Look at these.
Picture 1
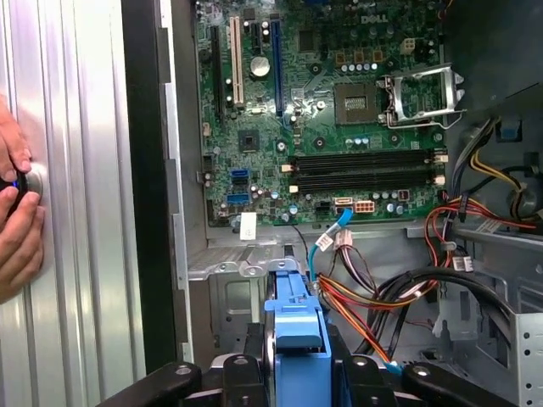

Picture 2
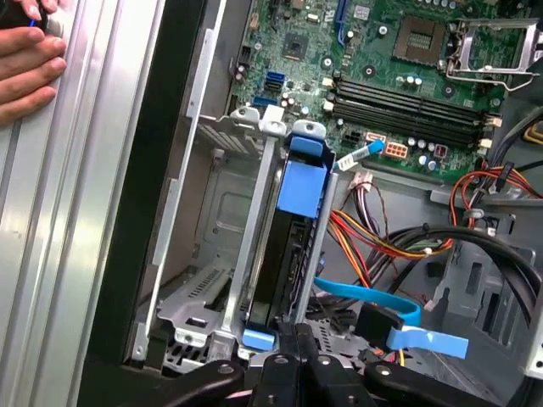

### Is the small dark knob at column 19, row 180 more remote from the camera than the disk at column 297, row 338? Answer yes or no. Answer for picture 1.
Yes.

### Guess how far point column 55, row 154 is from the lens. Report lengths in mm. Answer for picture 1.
Point column 55, row 154 appears at a camera distance of 368 millimetres.

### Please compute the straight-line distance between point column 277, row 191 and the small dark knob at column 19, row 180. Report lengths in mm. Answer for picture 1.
Measured point to point, point column 277, row 191 and the small dark knob at column 19, row 180 are 270 millimetres apart.

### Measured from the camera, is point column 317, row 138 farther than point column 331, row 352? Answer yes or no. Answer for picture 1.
Yes.

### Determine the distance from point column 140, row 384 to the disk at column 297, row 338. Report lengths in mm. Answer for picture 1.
Going straight from point column 140, row 384 to the disk at column 297, row 338 covers 54 millimetres.

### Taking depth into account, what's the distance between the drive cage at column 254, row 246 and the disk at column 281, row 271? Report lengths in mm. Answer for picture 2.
A string stretched from the drive cage at column 254, row 246 to the disk at column 281, row 271 would measure 21 millimetres.

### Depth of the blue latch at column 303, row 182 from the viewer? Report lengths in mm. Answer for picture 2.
The camera is separated from the blue latch at column 303, row 182 by 175 millimetres.

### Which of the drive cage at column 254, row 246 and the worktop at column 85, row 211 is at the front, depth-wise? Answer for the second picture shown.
Of the drive cage at column 254, row 246 and the worktop at column 85, row 211, the shallower in depth is the drive cage.

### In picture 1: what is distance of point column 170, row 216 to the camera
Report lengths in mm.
From the lens, point column 170, row 216 is about 192 millimetres away.

